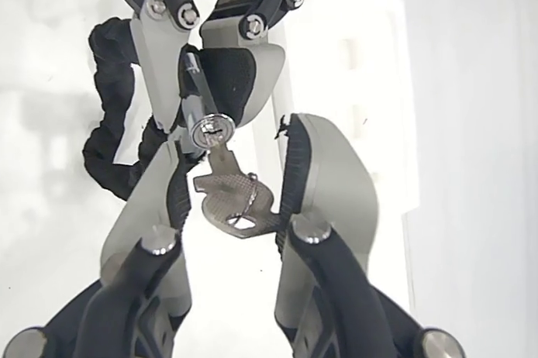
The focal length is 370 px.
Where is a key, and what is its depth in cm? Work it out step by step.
Location: (236, 203)
Edge pixels: (207, 174), (267, 232)
Size in the image = sqrt((267 - 207)^2 + (232 - 174)^2) = 83 px
Real size ≈ 2.9 cm
Depth = focal length * real size / size in the image = 370 * 2.9 / 83 = 12.9 cm
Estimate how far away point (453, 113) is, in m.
1.552
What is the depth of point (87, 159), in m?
0.368
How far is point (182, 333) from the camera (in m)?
0.438
